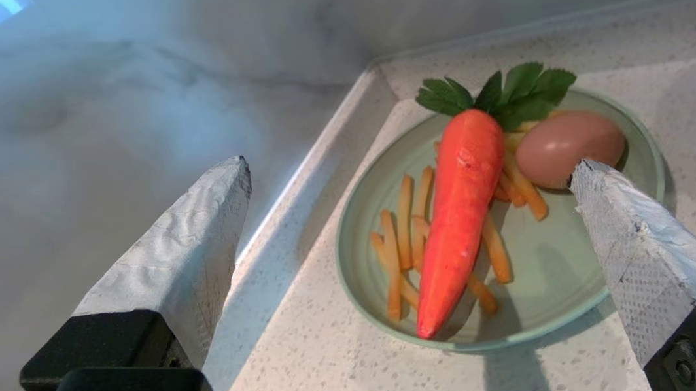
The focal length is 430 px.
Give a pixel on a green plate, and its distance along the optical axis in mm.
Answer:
[545, 278], 225 mm

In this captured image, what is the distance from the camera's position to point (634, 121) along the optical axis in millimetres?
229

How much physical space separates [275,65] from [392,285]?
20.7 centimetres

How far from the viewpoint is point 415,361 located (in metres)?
0.241

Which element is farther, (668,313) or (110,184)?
(110,184)

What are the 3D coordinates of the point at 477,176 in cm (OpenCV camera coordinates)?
(7.8, -1.1, 25.0)

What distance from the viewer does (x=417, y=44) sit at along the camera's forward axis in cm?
40.6

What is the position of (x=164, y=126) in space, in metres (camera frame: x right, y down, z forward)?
(-0.120, -0.046, 0.288)

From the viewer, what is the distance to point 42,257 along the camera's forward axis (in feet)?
0.787

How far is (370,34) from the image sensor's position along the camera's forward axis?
16.61 inches

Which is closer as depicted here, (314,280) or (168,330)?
(168,330)

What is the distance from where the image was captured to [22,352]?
9.22 inches

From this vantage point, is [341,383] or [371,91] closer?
[341,383]

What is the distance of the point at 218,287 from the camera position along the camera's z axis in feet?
0.341

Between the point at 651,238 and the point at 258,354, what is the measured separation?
27.8 centimetres

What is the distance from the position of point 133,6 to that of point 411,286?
0.805 feet

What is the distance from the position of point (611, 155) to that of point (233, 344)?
0.274 m

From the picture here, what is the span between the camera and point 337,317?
29.5 centimetres
